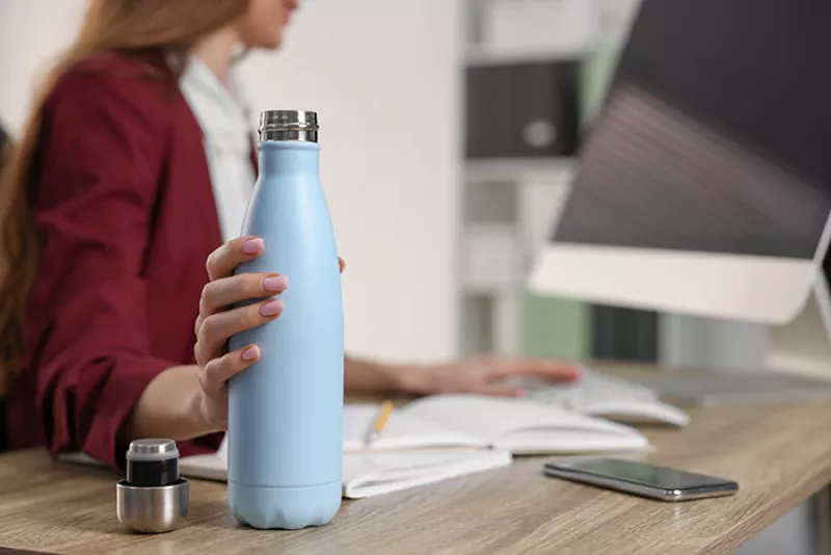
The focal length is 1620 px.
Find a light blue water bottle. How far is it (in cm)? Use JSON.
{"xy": [290, 344], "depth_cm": 93.7}
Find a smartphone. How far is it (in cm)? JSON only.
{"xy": [640, 478], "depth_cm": 109.1}
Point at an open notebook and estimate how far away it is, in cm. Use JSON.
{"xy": [451, 441], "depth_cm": 117.1}
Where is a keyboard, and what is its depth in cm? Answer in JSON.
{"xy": [605, 398], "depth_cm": 138.8}
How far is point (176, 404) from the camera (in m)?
1.07
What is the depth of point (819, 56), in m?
1.50
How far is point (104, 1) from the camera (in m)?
1.42
